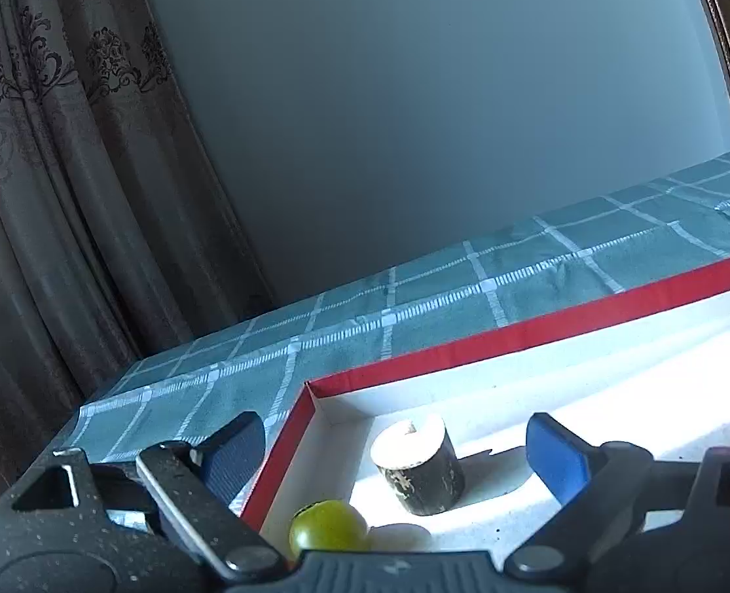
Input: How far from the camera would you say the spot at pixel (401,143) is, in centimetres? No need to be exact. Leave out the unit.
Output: 107
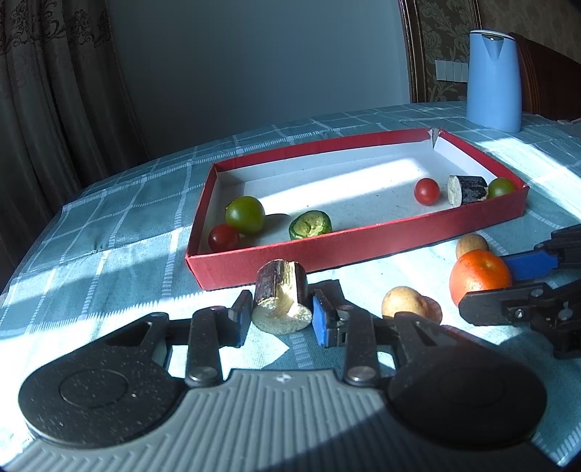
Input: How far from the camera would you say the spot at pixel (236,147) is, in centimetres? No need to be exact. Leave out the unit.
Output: 46
